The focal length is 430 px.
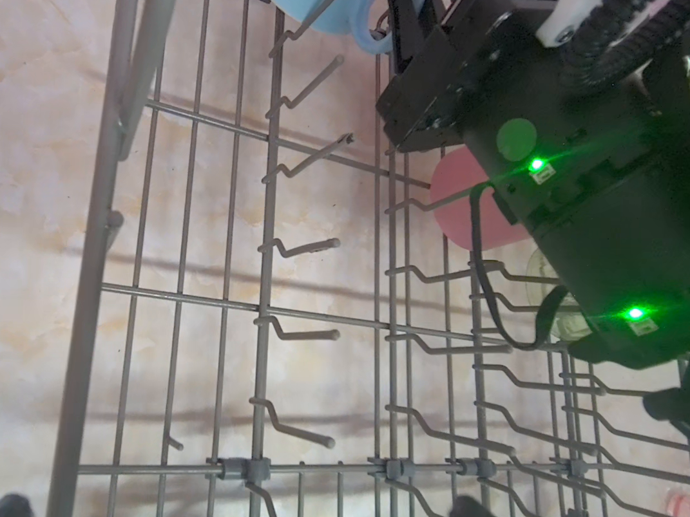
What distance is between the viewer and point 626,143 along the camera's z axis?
0.173m

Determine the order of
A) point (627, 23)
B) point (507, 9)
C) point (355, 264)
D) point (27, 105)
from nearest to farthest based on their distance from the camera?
point (627, 23), point (507, 9), point (27, 105), point (355, 264)

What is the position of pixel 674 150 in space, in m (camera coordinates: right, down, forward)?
(0.100, -0.031, 0.170)

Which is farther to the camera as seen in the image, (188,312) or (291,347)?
(291,347)

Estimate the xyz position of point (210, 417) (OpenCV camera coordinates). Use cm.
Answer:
(-8.5, 9.4, 25.8)

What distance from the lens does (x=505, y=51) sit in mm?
187

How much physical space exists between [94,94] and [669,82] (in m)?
0.278

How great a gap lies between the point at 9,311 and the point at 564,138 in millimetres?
270

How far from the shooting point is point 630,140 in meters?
0.173

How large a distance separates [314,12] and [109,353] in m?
0.222

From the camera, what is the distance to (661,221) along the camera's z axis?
0.169 m

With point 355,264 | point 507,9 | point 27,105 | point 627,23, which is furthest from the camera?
point 355,264

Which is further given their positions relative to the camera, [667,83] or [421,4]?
[421,4]

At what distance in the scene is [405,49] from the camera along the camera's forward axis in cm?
23.1

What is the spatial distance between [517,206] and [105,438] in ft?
0.774

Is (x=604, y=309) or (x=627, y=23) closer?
(x=627, y=23)

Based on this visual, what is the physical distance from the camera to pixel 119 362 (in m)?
0.234

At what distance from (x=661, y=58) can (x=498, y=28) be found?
49mm

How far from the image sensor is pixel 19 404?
19.9cm

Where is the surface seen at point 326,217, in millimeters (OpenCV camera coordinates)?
(-18, -29, 337)

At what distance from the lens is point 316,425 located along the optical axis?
0.303 metres

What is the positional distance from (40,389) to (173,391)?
0.076 metres

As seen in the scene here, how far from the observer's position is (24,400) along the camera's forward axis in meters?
0.200
